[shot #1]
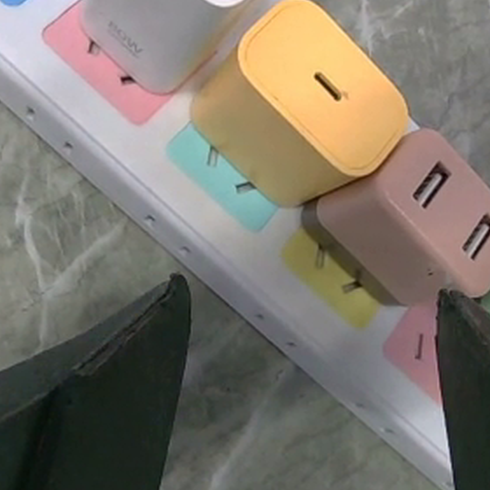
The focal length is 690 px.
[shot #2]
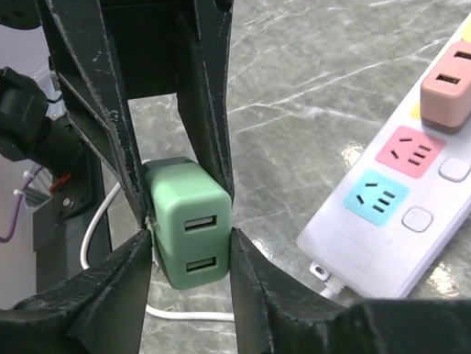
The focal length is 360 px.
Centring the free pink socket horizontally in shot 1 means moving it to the right.
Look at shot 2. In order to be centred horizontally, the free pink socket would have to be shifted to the left.
